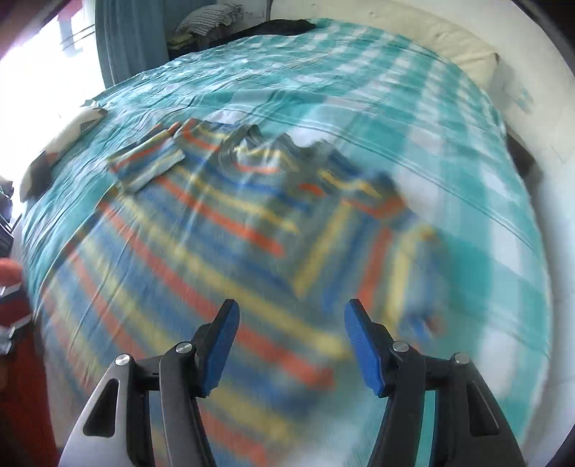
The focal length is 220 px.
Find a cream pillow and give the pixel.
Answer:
(456,39)

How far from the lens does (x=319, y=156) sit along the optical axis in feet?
0.859

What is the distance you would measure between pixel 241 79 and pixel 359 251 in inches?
22.58

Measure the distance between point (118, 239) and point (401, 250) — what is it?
12.90 inches

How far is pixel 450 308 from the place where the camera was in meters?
0.181

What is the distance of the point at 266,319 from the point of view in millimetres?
177

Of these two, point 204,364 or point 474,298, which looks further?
point 474,298

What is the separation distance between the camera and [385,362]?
0.067 meters

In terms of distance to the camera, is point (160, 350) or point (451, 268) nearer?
point (160, 350)

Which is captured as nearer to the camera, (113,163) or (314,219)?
(314,219)

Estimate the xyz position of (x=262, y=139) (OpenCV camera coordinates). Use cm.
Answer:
(-4.3, -16.5, 30.8)

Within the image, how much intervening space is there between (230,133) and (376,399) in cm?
39.1

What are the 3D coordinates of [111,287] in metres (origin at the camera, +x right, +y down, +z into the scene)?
(-0.194, 0.044, 0.178)

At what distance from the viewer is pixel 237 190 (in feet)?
0.811

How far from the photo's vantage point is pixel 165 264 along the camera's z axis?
0.197m

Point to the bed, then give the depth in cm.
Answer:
(287, 66), 60.4 cm

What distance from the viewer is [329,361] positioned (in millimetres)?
161

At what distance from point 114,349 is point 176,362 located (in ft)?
0.546

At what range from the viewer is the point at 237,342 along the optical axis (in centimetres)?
16.6
